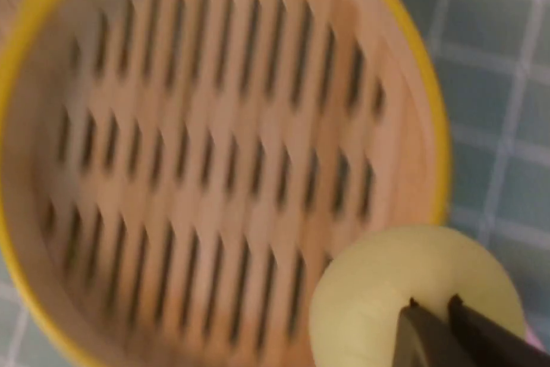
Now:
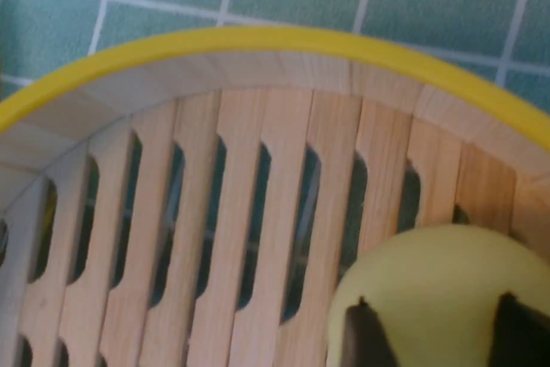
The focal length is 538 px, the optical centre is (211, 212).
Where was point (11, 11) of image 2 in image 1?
out of view
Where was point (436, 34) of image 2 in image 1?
out of view
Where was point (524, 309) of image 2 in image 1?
on the gripper
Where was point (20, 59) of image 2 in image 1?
out of view
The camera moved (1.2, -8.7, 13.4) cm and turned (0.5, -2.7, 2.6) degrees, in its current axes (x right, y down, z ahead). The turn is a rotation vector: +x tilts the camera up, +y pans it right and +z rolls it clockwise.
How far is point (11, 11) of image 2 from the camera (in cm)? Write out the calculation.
Same point in image 1: out of view, so can't triangulate
Depth by eye ≈ 20.4 cm
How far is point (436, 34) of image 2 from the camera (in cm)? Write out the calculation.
Same point in image 1: out of view, so can't triangulate
Depth by eye ≈ 16.5 cm
